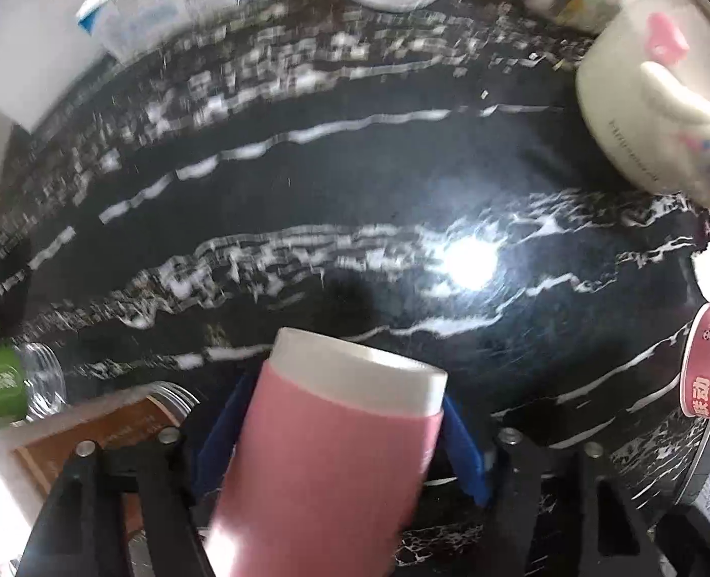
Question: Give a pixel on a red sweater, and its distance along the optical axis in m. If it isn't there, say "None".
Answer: None

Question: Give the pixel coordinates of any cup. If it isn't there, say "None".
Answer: <332, 464>

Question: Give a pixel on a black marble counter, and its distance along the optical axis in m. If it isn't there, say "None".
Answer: <398, 176>, 0.136 m

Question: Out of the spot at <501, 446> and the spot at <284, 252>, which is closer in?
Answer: the spot at <501, 446>

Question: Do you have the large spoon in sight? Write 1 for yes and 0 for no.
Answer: 0

